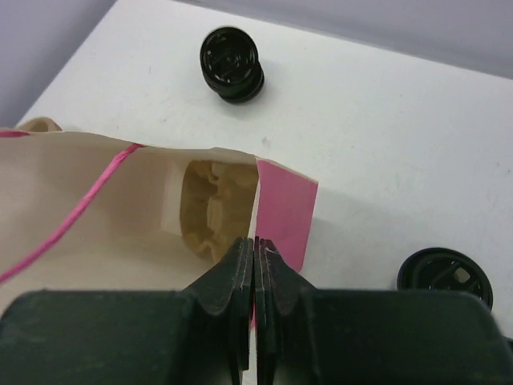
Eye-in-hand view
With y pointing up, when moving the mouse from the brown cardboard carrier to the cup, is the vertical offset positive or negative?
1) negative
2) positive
2
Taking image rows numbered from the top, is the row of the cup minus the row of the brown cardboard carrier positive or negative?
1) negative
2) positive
1
